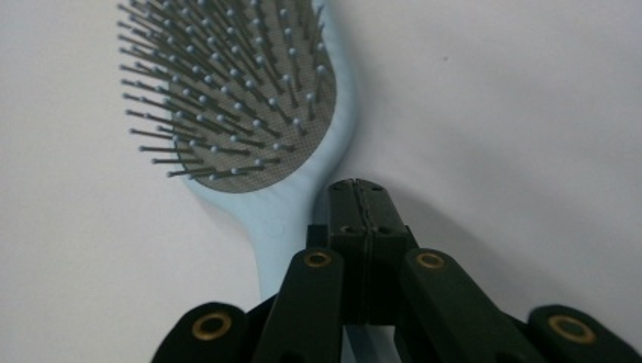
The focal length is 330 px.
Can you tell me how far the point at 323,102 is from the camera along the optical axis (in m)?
0.10

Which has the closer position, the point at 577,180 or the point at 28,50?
the point at 577,180

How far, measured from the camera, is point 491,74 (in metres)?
0.12

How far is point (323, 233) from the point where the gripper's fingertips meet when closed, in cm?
2.9

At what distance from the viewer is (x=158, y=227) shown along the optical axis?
0.431ft

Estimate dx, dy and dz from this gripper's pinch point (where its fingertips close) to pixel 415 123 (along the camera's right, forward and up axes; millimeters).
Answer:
(25, 4, 27)

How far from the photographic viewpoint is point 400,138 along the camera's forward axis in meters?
0.12

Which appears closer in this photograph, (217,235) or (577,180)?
(577,180)

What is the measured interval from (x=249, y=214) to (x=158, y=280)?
5.9 cm

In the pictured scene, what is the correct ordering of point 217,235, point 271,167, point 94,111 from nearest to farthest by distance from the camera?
point 271,167
point 217,235
point 94,111

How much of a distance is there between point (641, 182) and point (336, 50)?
9.8 cm

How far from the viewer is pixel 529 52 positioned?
0.11 m

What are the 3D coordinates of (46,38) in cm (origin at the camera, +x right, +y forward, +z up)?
(-14.7, 17.5, 7.6)

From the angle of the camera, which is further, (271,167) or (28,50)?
(28,50)

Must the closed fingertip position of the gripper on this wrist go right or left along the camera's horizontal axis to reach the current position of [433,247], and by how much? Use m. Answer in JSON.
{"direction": "right", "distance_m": 0.027}

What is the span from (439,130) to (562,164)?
0.126 feet

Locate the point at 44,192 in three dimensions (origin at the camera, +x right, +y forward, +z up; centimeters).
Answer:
(-12.7, 15.0, -0.5)

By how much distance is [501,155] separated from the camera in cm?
10.7

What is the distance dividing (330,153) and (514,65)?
74 millimetres

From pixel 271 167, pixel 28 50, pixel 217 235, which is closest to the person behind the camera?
pixel 271 167

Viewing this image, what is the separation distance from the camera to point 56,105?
0.16 meters

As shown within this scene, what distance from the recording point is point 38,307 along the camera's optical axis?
136 mm

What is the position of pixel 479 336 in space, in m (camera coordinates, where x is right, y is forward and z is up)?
(0.024, 0.049, -0.023)

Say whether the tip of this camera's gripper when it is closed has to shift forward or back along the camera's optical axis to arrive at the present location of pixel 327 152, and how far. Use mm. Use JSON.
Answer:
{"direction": "back", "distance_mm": 17}

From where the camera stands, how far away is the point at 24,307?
0.14 metres

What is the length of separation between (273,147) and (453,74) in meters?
0.07

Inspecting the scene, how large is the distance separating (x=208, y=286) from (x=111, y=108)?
0.10m
